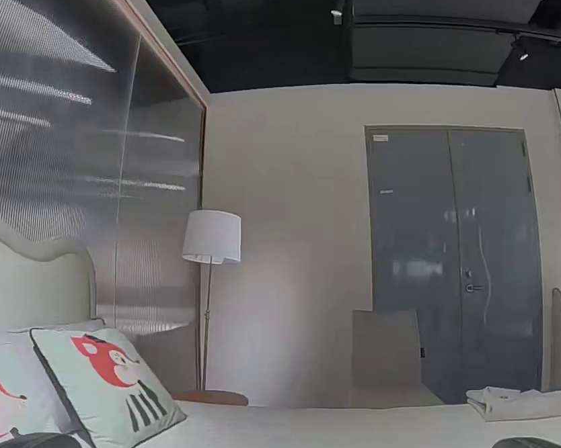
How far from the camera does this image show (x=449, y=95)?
3036mm

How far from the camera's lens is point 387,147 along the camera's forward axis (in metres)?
3.04

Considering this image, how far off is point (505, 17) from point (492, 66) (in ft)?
2.12

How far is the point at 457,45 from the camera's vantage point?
100.35 inches

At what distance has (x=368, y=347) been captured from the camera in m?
1.92

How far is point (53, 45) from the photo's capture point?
137.5 cm

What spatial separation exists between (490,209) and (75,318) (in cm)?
295.5

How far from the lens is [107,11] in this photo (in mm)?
1783

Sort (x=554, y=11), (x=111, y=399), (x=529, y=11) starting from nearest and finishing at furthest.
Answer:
(x=111, y=399) < (x=529, y=11) < (x=554, y=11)

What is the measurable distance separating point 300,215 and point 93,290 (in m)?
1.82

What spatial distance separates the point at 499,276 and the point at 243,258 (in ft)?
6.76

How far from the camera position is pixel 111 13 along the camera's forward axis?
6.015ft

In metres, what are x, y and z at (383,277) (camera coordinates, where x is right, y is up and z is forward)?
(0.789, -0.408, 2.850)

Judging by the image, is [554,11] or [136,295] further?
[554,11]

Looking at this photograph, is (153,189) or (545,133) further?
(545,133)

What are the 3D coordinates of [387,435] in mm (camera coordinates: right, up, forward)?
(308, -603, 953)

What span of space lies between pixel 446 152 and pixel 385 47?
0.98m

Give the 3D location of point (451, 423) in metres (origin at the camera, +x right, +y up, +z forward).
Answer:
(0.529, -0.610, 0.995)

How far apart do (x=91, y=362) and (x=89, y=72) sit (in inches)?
55.79

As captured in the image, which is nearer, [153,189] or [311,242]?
[153,189]

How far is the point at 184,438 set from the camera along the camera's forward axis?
0.96 m

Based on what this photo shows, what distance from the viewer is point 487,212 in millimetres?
2810

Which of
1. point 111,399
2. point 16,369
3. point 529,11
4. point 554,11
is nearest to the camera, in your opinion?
point 16,369
